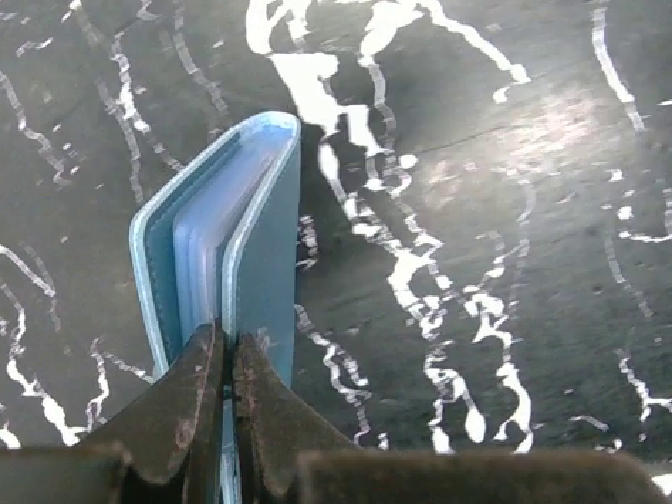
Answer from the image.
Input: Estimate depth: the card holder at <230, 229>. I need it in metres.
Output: approximately 0.14 m
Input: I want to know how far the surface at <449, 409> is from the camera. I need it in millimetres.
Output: approximately 252 mm
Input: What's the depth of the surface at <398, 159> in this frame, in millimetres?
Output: approximately 218 mm
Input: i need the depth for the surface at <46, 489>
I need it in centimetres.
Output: approximately 3 cm
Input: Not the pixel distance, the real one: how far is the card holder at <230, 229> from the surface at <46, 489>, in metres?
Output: approximately 0.11 m
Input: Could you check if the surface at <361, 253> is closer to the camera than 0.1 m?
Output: nope
